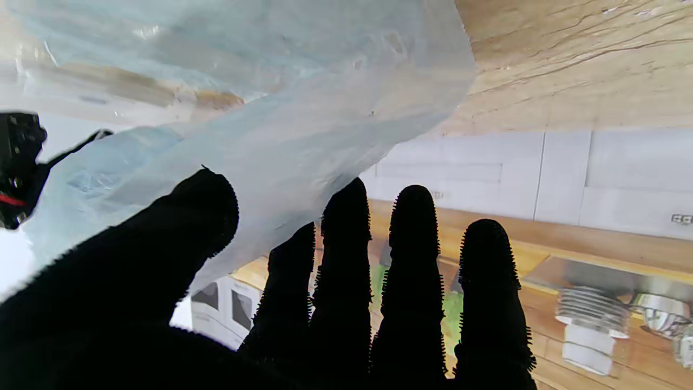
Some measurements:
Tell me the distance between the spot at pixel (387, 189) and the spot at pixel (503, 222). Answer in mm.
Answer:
234
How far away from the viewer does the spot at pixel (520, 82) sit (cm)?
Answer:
22.4
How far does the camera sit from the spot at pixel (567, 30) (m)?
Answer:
0.147
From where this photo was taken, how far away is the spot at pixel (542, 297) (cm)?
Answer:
37.8
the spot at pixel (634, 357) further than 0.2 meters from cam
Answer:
yes
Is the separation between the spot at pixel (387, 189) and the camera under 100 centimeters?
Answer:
yes
